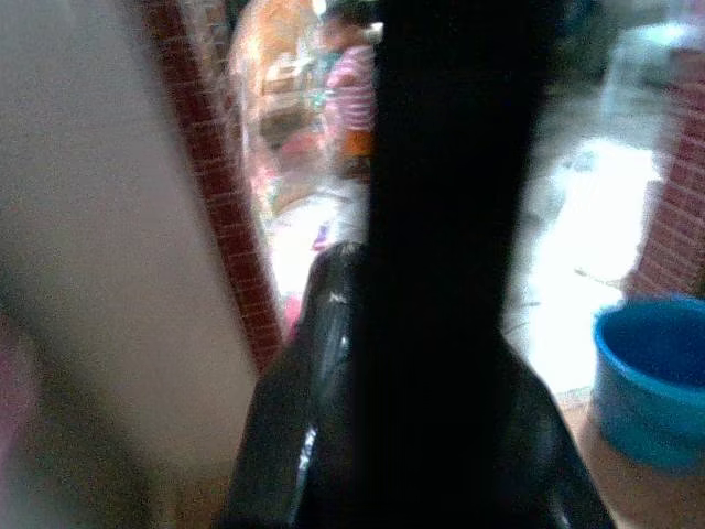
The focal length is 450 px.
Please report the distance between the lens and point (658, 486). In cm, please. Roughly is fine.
83
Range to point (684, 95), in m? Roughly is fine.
0.83
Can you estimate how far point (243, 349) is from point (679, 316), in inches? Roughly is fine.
31
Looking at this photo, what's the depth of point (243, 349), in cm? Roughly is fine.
73
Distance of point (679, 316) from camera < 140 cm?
Yes.
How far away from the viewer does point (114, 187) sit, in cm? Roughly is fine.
56
